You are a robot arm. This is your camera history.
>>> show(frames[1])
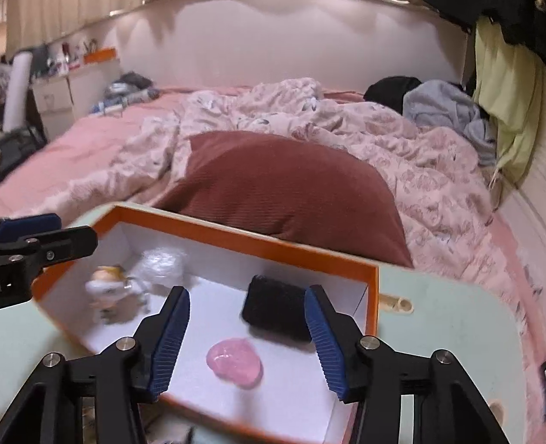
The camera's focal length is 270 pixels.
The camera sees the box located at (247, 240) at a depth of 0.200 m.
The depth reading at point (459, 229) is 0.426 m.
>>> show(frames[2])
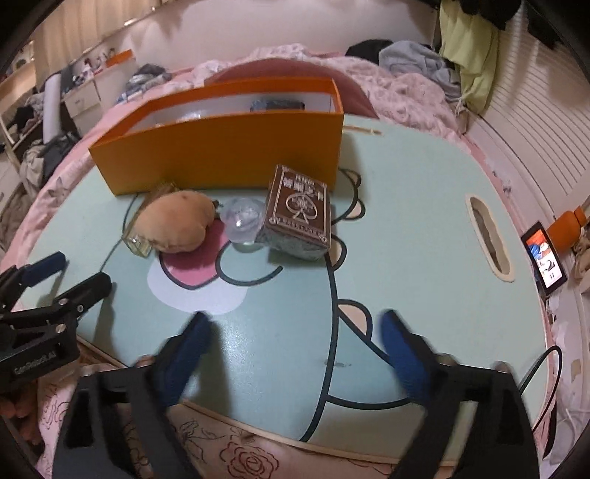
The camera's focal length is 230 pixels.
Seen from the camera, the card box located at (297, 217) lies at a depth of 0.129 m.
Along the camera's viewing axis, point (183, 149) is 0.145 m out.
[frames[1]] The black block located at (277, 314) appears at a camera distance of 0.190 m.
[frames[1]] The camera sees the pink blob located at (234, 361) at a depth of 0.179 m.
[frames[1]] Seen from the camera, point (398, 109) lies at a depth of 0.917 m.
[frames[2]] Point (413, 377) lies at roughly 0.070 m from the camera.
